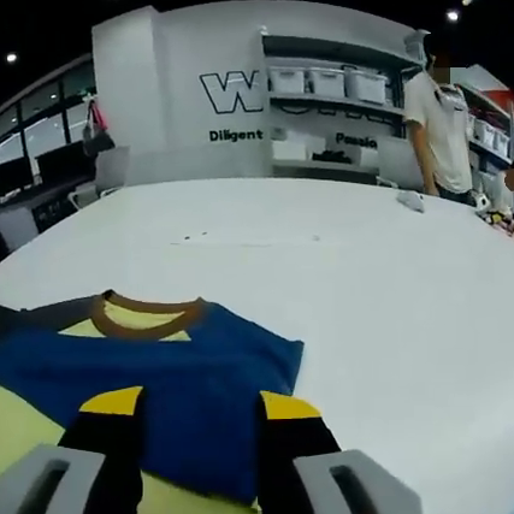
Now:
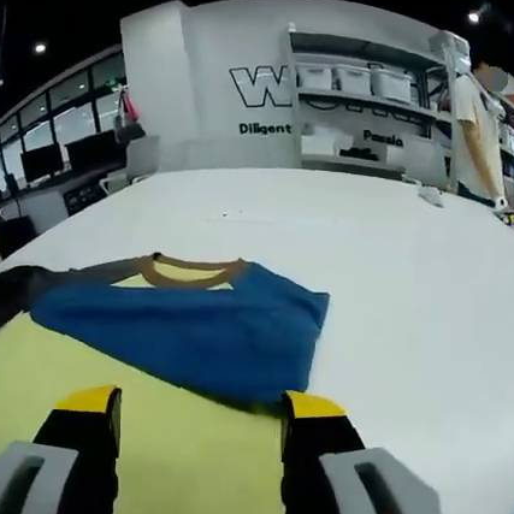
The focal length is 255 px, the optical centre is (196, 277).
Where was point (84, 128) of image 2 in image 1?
[55, 139]
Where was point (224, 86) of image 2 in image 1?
[194, 92]
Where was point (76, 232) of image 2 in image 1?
[34, 261]
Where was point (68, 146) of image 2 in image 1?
[38, 158]
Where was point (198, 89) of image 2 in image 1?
[167, 97]
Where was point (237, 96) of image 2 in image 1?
[208, 103]
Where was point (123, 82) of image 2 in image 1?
[93, 91]
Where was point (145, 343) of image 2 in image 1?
hidden
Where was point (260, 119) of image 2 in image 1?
[231, 126]
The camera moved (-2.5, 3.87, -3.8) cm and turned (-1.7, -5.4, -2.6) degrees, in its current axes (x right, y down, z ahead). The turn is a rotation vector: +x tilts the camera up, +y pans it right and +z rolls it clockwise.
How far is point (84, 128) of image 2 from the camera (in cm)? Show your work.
Match in image 1: (55, 139)
Lens distortion: too large to triangulate
Depth by eye ≈ 304.7 cm
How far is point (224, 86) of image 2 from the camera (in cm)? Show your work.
Match in image 1: (194, 92)
Lens distortion: too large to triangulate
Depth by eye ≈ 200.4 cm
